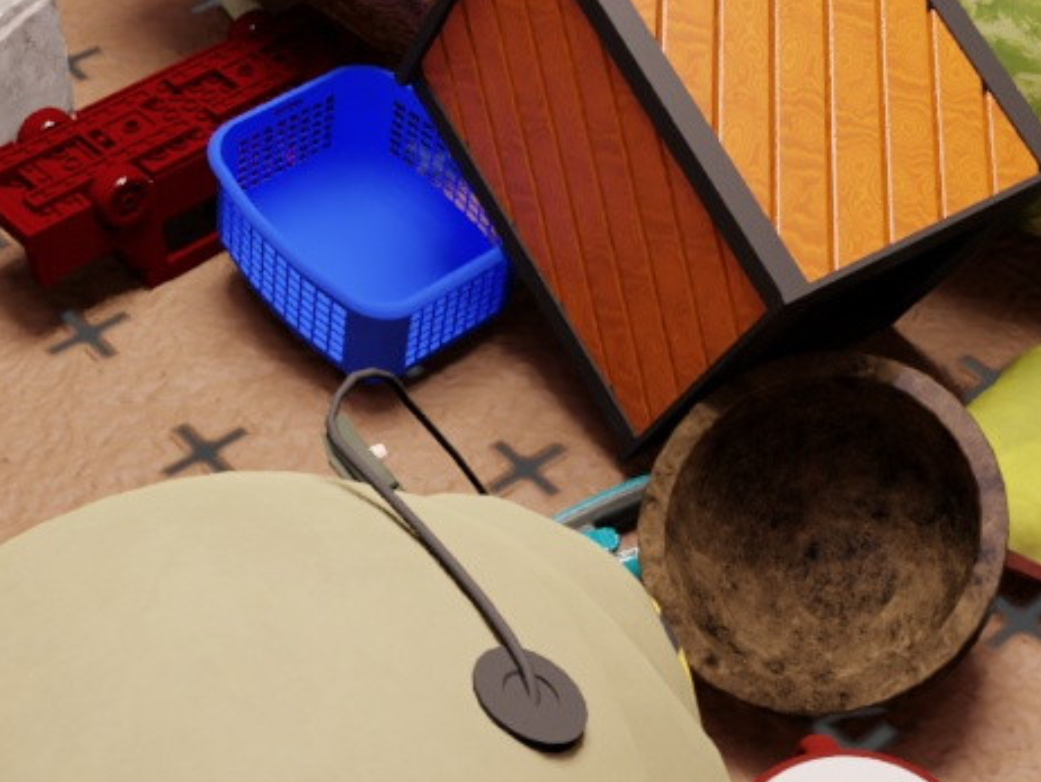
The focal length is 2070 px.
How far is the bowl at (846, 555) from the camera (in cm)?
68.7
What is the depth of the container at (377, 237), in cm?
80.4
